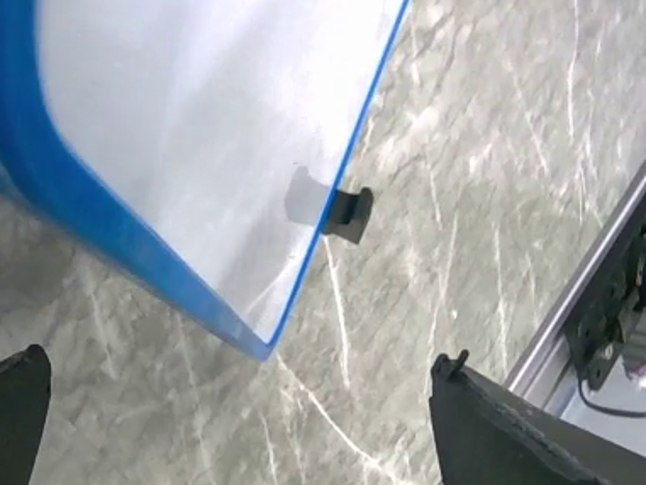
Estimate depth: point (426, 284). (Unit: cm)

It's 33.5 cm away.

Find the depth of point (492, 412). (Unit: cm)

That's 11.0 cm.

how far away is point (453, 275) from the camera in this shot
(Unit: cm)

Close to 35.1 cm.

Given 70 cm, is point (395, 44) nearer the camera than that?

Yes

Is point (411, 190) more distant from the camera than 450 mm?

No

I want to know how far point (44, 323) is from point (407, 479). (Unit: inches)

Close to 8.6 in.

